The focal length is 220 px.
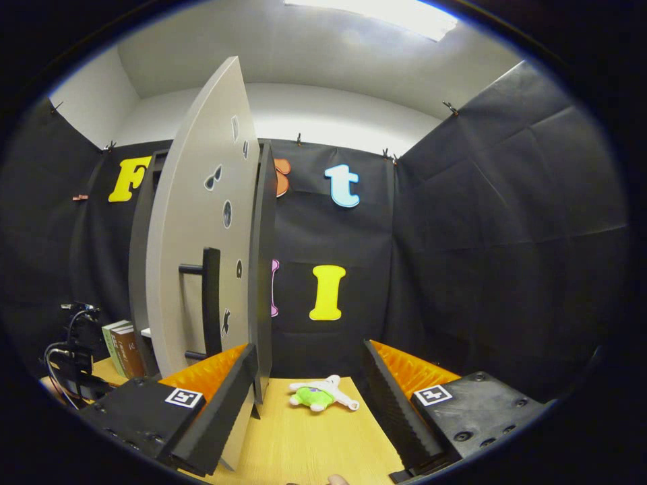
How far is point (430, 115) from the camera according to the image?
200.9 cm

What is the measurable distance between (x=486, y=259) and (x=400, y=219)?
1.922 feet

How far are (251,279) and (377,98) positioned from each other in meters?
2.36

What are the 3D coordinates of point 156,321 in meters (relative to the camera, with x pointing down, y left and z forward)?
(0.073, 0.135, 0.125)

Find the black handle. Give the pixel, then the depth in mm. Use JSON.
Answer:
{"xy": [209, 303], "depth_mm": 162}

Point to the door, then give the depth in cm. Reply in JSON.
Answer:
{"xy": [205, 236], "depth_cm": 22.9}

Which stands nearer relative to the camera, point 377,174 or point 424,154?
point 424,154

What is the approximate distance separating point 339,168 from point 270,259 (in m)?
0.73

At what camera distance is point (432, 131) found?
34.28 inches

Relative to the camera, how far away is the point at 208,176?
8.84 inches

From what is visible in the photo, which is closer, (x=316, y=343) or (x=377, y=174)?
(x=316, y=343)

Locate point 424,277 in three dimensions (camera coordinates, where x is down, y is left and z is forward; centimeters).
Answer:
(17.8, -46.2, 88.8)

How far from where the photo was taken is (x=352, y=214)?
1123mm

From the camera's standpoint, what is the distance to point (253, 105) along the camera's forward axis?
129.4cm

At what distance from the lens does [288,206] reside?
1047 mm

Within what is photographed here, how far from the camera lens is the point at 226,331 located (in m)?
0.29

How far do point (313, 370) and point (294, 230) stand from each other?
2.830 feet

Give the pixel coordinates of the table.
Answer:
[306, 444]

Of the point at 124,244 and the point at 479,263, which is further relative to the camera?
the point at 124,244

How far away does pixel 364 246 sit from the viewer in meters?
1.11
